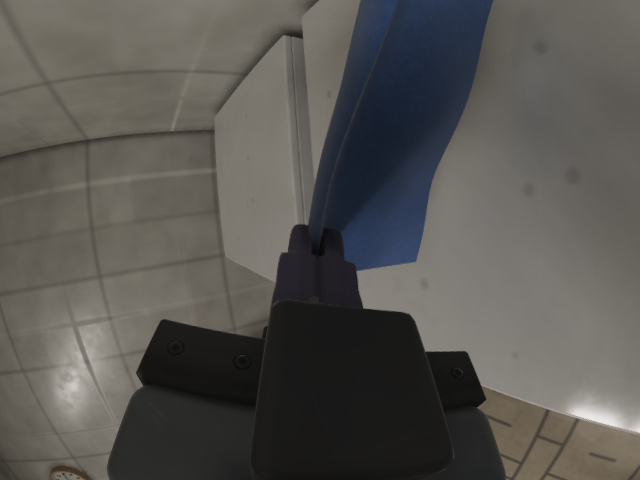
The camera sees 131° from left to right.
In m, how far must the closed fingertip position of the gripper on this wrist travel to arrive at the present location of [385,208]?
0.065

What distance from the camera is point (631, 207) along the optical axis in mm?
113

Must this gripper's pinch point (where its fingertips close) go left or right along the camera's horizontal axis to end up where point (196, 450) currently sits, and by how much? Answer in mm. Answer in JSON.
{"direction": "left", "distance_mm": 21}

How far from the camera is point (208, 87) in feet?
2.374

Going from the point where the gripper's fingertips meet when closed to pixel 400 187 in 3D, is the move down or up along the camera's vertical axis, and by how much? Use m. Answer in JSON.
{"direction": "up", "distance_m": 0.042}

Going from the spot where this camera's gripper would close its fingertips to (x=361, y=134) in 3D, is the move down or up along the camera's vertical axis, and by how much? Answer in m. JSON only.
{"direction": "up", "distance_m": 0.063}

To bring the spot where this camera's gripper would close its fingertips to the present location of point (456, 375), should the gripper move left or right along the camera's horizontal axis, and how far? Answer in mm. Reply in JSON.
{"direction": "right", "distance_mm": 44}

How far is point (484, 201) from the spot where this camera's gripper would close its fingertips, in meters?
0.176

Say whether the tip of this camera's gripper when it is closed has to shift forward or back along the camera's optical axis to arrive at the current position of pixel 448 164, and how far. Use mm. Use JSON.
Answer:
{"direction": "forward", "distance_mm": 96}

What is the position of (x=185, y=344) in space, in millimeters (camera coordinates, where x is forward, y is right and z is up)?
(63, -35, -27)

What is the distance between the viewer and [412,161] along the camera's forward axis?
0.184 m

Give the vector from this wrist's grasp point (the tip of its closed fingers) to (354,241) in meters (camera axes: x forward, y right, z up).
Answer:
(0.033, 0.027, 0.003)

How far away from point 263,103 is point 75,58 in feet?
1.557

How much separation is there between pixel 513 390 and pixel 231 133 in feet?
2.938

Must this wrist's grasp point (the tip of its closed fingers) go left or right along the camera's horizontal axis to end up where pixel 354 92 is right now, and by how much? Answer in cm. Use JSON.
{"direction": "right", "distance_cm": 1.8}

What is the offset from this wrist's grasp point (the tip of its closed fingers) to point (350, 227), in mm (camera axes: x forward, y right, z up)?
(25, 24, 12)

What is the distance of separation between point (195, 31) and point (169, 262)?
38.91 inches

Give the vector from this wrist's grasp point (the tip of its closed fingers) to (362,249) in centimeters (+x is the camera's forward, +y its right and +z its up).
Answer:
(4.0, 3.4, -0.3)

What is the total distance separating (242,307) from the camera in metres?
1.359

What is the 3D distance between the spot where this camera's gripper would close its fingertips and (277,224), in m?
0.451
